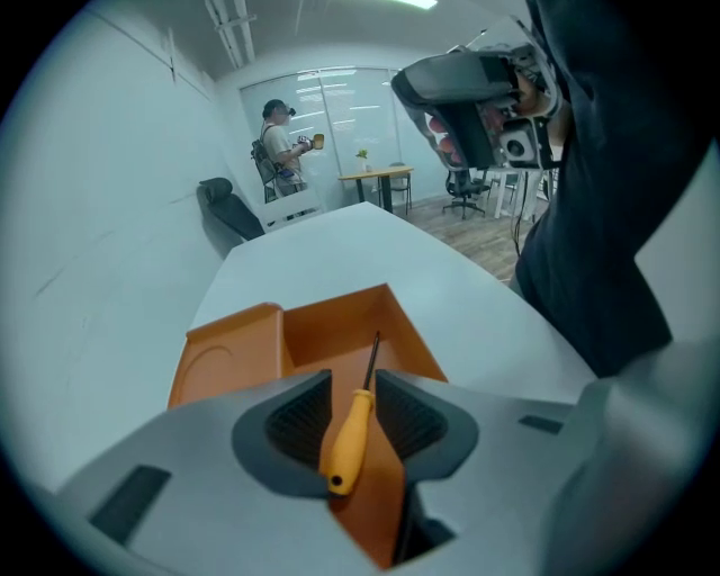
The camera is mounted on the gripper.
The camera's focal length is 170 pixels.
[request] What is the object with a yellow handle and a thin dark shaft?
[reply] A screwdriver
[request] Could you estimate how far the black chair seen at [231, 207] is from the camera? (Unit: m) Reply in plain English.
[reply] The distance from the camera to the black chair seen at [231, 207] is 0.923 metres.
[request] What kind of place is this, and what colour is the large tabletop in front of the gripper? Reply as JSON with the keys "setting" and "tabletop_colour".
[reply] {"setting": "indoor office or workspace", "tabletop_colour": "white"}
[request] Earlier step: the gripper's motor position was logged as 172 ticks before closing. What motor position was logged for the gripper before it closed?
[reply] The logged motor position was 172 ticks.
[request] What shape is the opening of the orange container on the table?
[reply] The opening of the orange container is roughly rectangular.
